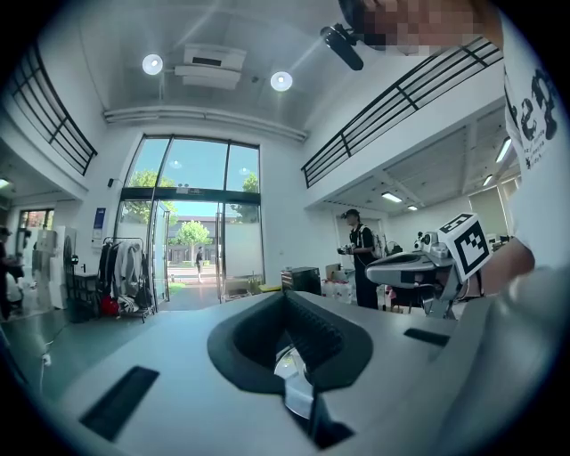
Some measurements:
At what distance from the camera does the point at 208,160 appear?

I'd estimate 368.4cm.

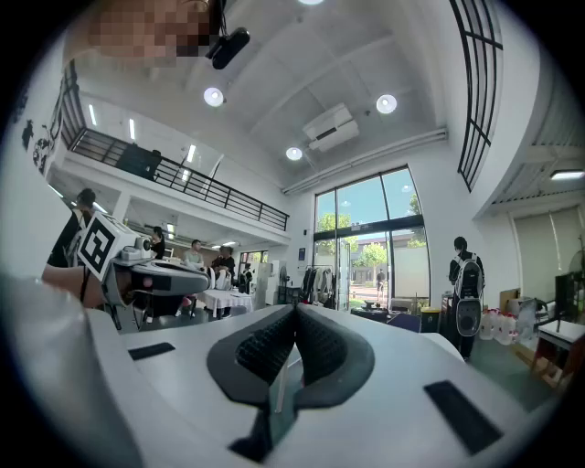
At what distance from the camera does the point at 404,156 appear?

I'd estimate 373.4cm.

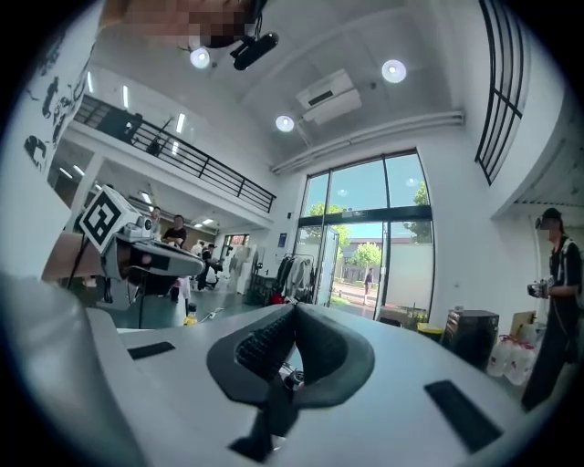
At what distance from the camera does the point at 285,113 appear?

I'd estimate 429.9cm.

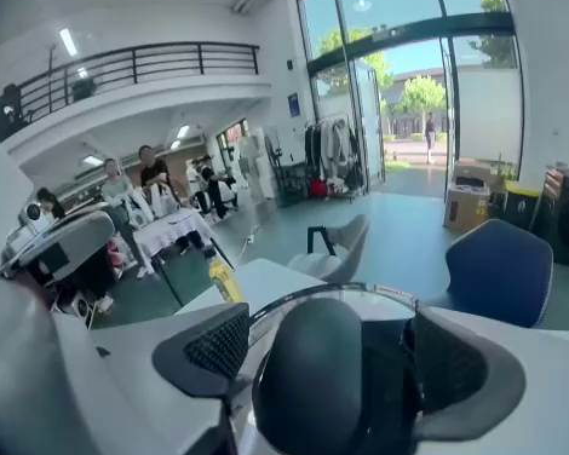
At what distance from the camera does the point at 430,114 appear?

I'd estimate 223.1cm.

